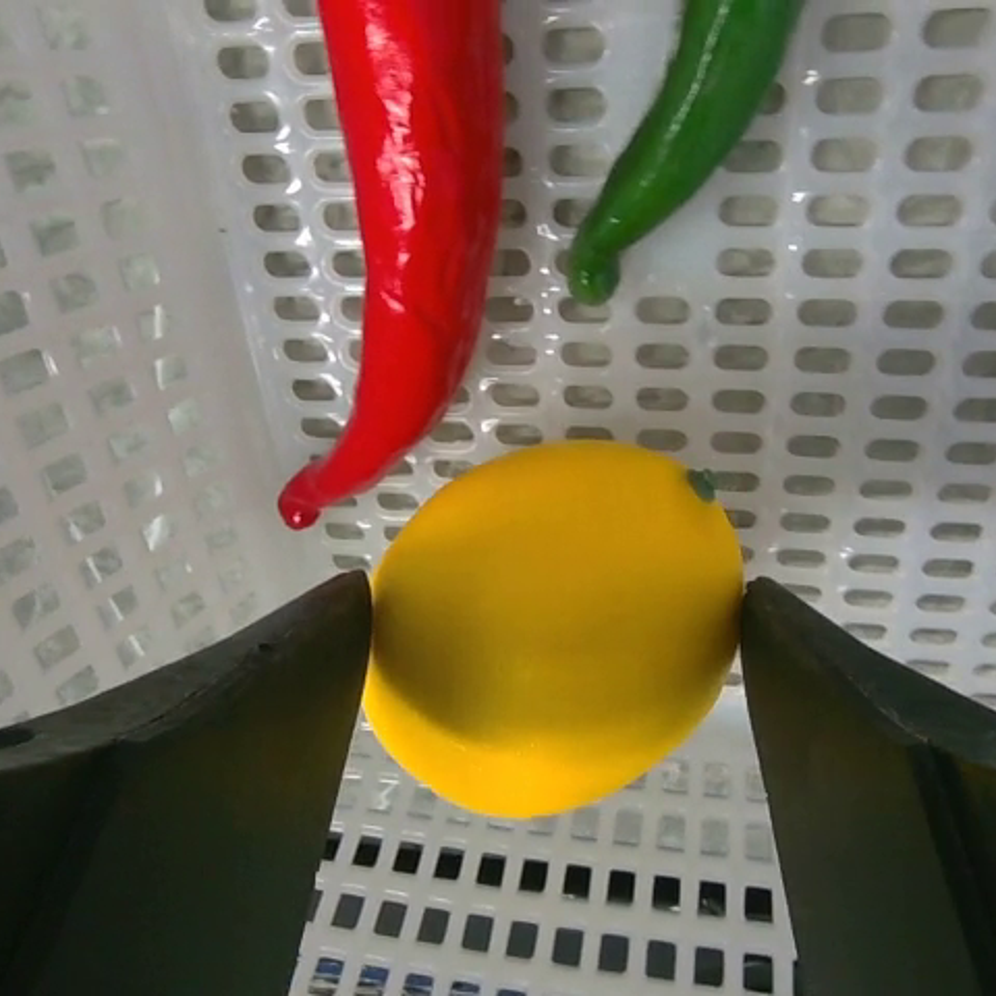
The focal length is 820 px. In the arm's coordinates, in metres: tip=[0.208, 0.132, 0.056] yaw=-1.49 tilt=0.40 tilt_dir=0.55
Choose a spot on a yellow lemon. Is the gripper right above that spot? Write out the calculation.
Yellow lemon: pixel (557, 596)
Spot straight below the gripper: (551, 594)
Gap right in the picture ≈ 0.005 m
Gap up in the picture ≈ 0.012 m
Picture right, in the arm's axes = (cos(yaw), sin(yaw)) = (cos(-1.49), sin(-1.49)) = (0.081, -0.997)
Picture up, in the arm's axes = (-sin(yaw), cos(yaw)) = (0.997, 0.081)
Move = gap right · picture right + gap up · picture up = 0.005 · (0.081, -0.997) + 0.012 · (0.997, 0.081) = (0.012, -0.004) m
New position = tip + move = (0.208, 0.132) + (0.012, -0.004) = (0.220, 0.128) m
Distance to move = √(0.012² + (-0.004)²) = 0.013 m
Lined up (within 0.02 m)? 0.013 < 0.02, so yes
